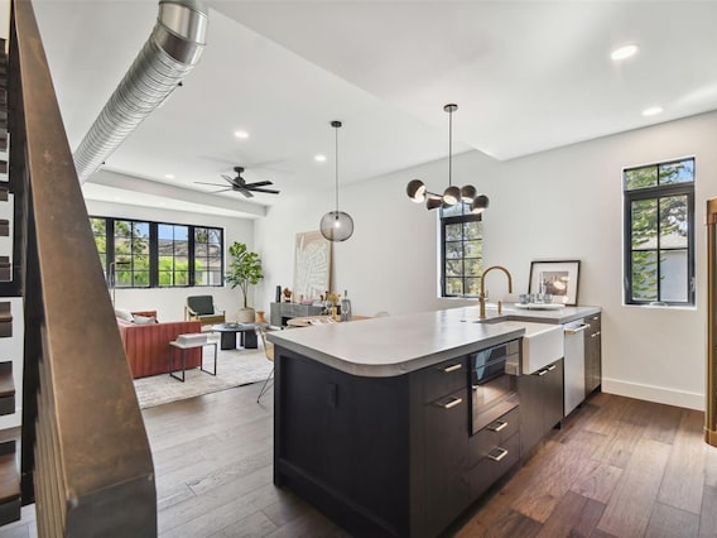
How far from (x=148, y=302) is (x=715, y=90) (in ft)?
30.1

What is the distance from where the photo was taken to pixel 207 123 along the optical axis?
13.6ft

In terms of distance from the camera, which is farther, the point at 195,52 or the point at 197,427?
the point at 197,427

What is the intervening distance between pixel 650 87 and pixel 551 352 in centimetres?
227

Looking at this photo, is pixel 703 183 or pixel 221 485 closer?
pixel 221 485

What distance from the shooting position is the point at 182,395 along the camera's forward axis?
3.96 meters

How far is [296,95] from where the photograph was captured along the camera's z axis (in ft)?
11.4

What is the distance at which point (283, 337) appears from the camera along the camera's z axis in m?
2.10

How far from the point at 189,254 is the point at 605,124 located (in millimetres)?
8269

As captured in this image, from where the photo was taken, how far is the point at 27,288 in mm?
1031

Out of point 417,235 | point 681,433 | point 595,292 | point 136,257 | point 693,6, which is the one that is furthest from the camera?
point 136,257

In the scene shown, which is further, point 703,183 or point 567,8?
point 703,183

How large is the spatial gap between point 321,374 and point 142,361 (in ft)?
12.0

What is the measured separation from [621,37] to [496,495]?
2.89m

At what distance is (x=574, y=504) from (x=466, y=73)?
2848mm

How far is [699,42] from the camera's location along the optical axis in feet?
7.60

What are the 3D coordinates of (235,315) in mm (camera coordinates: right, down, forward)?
(-3045, 1145, 9260)

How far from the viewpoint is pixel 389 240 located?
614 cm

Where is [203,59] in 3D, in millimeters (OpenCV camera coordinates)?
(-1193, -1618, 2891)

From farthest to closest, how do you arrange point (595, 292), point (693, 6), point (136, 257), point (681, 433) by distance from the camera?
point (136, 257)
point (595, 292)
point (681, 433)
point (693, 6)

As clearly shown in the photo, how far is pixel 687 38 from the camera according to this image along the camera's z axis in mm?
2282

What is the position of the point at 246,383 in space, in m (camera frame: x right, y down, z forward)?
(-1.32, 1.36, 4.43)

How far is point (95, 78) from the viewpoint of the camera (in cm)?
325
